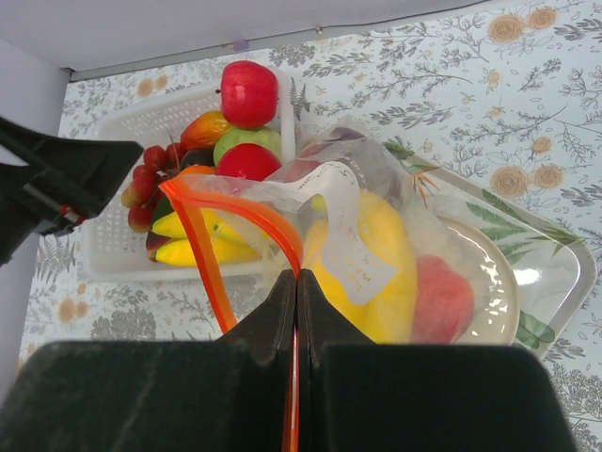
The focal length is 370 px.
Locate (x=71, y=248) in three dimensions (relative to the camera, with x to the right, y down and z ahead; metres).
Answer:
(-0.450, 0.035, 0.719)

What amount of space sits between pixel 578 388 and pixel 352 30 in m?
0.55

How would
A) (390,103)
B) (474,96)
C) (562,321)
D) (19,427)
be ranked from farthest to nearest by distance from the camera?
(390,103) → (474,96) → (562,321) → (19,427)

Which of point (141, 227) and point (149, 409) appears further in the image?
point (141, 227)

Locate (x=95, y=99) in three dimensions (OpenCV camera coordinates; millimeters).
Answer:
(-427, -271, 759)

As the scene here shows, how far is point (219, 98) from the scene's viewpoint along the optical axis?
521 mm

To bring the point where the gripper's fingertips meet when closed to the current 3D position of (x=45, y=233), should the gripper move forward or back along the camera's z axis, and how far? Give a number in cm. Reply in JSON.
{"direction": "forward", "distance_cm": 17.1}

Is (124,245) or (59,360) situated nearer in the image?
(59,360)

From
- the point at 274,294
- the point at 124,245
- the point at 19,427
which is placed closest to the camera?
the point at 19,427

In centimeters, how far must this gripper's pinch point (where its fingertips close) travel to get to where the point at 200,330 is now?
47.6

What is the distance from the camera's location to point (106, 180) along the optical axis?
307 millimetres

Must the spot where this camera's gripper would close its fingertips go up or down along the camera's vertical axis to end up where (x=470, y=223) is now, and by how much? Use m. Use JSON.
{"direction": "up", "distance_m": 0.027}

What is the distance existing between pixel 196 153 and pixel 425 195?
1.039 feet

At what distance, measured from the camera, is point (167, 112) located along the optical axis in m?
0.55

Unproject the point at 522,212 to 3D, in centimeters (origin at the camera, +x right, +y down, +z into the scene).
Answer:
(25.3, -2.0, 41.9)

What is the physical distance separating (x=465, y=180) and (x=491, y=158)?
0.151ft

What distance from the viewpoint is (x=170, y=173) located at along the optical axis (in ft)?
1.83

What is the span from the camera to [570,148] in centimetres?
42.1

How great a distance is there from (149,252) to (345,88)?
39.3 centimetres

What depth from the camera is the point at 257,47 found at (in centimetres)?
62.9

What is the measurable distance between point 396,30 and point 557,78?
218 mm

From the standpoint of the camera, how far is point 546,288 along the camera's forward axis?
40.6cm

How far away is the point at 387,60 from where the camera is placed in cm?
52.4

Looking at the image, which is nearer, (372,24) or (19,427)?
(19,427)

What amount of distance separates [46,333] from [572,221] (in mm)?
882

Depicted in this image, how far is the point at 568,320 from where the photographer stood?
0.39 metres

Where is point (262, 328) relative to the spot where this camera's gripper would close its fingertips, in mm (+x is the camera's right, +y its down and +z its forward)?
(-8, 4, -63)
